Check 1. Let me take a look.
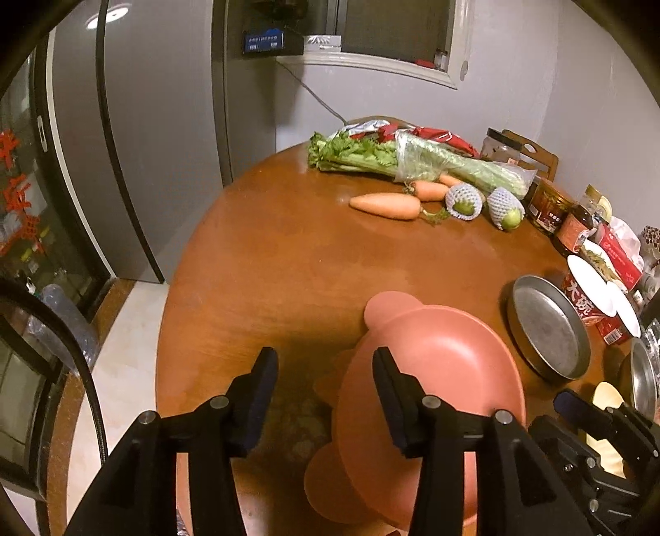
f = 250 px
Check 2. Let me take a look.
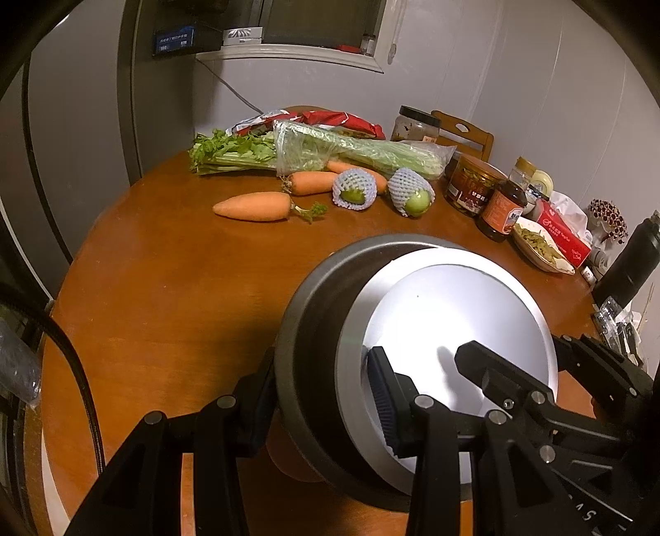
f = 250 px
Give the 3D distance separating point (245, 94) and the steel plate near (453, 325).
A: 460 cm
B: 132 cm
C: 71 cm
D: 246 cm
B

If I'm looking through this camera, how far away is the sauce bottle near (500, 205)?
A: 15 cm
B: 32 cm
B

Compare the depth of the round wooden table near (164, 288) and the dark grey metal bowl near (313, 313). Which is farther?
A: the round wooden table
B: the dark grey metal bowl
A

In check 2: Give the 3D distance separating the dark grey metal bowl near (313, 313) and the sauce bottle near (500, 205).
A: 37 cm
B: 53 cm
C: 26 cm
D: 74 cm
A

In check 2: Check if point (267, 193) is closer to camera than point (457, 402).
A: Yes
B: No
B

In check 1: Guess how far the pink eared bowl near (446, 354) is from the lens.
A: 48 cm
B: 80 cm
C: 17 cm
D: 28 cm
C

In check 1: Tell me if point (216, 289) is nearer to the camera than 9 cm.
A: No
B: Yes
A

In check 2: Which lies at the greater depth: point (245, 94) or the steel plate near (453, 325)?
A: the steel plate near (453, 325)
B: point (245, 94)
B

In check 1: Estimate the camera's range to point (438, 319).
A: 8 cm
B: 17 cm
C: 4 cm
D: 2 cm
B

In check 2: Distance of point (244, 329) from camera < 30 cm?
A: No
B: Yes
B

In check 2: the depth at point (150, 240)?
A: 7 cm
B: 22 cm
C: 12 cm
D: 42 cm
B

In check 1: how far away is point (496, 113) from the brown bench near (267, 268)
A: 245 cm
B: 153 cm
B

